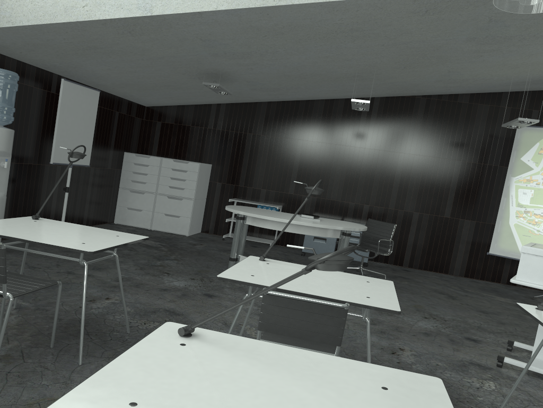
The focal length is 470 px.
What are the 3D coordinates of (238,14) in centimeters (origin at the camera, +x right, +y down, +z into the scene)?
(-26, -152, 378)

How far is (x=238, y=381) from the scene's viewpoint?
124cm

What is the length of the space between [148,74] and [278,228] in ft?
8.51

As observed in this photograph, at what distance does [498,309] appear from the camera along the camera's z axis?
5.43 metres

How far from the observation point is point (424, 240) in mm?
7330

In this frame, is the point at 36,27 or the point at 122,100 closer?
the point at 36,27

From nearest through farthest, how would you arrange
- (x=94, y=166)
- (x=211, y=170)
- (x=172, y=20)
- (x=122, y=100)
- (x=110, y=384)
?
(x=110, y=384)
(x=172, y=20)
(x=94, y=166)
(x=122, y=100)
(x=211, y=170)

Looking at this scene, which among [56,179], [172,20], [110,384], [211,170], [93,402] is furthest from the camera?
[211,170]

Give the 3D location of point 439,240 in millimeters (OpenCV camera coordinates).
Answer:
(2609, 563, 7289)

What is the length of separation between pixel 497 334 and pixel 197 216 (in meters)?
4.76

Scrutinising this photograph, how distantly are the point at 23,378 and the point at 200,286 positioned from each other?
226 centimetres

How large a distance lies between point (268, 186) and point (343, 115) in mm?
1662

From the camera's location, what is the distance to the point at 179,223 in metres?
7.42

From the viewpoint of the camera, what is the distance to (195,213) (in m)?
7.55

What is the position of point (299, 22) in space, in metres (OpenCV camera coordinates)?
(0.24, -1.54, 3.99)

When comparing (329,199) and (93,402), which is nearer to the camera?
(93,402)

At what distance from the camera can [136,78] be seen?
6.00m

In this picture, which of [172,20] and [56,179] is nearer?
[172,20]

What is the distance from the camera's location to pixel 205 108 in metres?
7.90

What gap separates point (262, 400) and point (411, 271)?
21.0ft

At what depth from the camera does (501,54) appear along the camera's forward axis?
5.00 m

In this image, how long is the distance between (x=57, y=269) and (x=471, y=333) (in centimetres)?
389

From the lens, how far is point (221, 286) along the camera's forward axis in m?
4.68
